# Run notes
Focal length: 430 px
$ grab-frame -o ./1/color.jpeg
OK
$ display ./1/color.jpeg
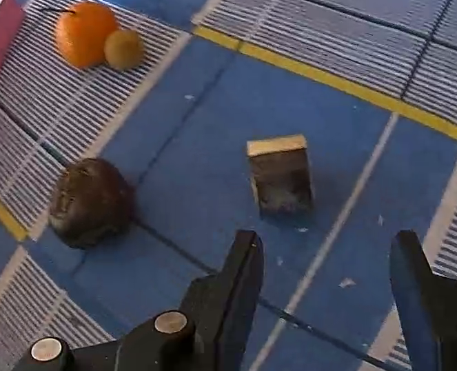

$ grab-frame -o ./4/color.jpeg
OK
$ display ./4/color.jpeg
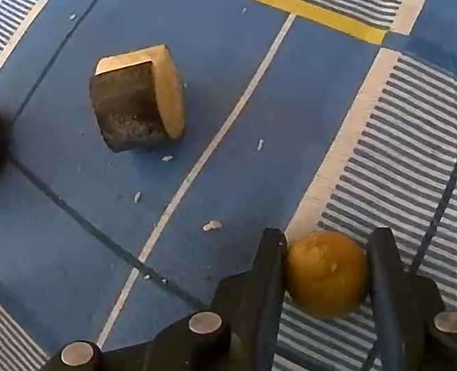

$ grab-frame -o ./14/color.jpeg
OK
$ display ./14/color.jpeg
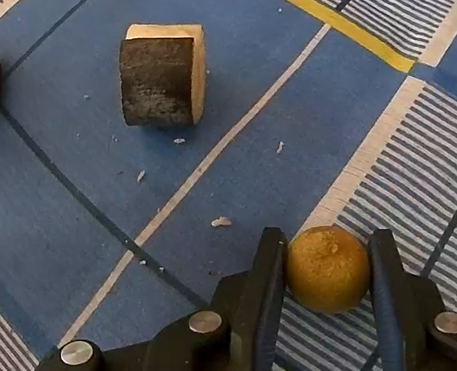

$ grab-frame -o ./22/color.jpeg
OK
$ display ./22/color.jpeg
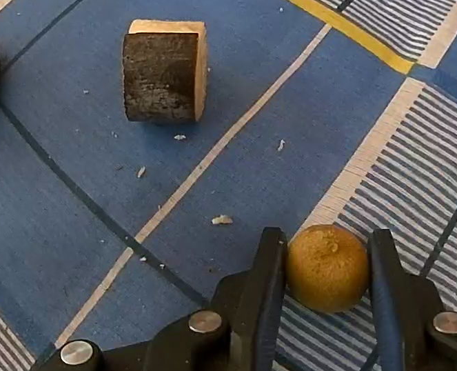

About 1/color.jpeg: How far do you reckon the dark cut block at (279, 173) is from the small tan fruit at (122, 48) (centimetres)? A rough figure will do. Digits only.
13

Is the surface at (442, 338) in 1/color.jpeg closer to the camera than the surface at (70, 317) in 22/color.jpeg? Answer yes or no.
yes

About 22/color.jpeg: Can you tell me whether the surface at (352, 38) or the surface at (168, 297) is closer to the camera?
surface at (168, 297)

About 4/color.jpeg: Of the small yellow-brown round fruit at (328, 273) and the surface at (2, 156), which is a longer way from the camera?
surface at (2, 156)

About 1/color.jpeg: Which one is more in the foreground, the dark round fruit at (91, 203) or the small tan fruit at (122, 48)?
dark round fruit

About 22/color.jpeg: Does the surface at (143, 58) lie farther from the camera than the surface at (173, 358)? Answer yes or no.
yes

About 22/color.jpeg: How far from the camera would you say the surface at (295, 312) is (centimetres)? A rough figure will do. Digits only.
12

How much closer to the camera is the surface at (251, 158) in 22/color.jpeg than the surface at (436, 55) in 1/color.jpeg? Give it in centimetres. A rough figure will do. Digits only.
6

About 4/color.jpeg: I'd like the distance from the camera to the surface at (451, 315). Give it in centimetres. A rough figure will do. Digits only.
7

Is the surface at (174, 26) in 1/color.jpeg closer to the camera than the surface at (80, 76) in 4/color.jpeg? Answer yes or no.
no

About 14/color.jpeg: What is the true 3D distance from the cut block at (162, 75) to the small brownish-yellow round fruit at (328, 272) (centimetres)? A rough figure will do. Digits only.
7

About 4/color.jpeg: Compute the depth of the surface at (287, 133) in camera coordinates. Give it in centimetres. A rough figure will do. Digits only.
14

